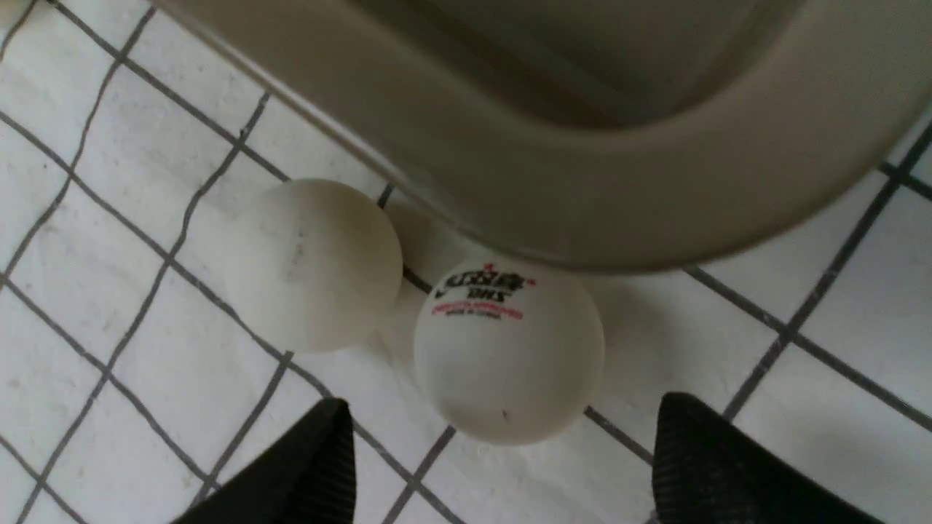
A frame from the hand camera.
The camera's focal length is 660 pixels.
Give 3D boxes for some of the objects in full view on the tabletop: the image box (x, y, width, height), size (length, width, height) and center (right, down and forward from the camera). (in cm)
white ping pong ball: [224, 179, 179, 173], [3.7, 3.5, 3.6], [-3.1, 0.2, 15.7] cm

